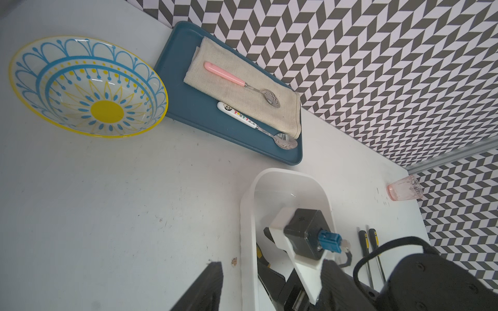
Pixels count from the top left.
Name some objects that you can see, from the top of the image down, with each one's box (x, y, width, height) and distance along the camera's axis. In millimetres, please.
1. blue tray: [155, 22, 147, 143], 310 mm
2. patterned bowl: [9, 36, 159, 102], 231 mm
3. beige cloth napkin: [184, 37, 117, 101], 429 mm
4. spoon: [204, 61, 76, 47], 418 mm
5. spoon: [217, 102, 81, 48], 404 mm
6. pink transparent cup: [387, 175, 35, 26], 571 mm
7. screwdriver: [358, 230, 16, 59], 446 mm

